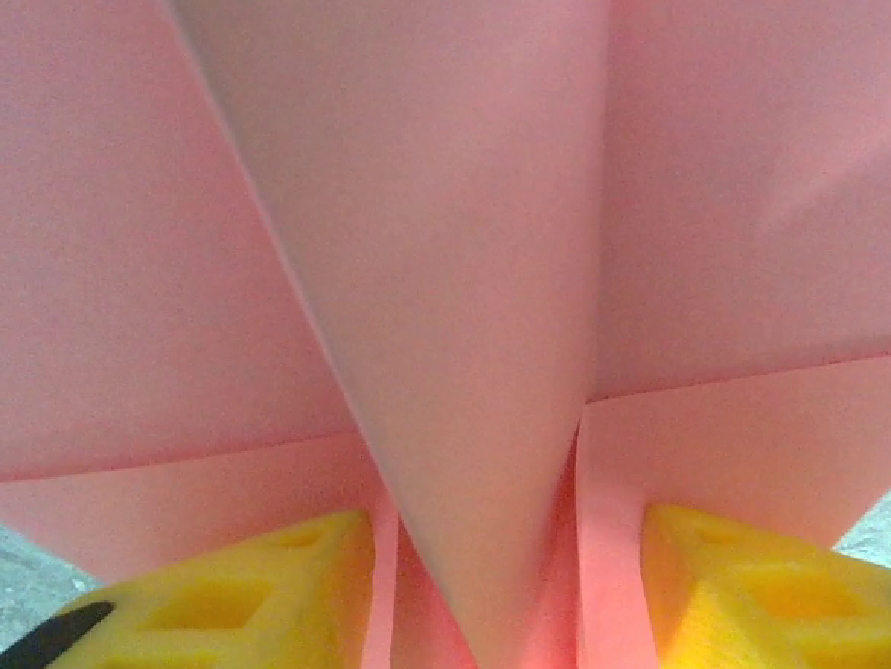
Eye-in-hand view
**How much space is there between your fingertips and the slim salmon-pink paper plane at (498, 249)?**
Approximately 0.047 meters.

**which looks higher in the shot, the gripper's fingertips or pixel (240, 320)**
Pixel (240, 320).

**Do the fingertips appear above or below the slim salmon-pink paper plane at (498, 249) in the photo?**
Below.

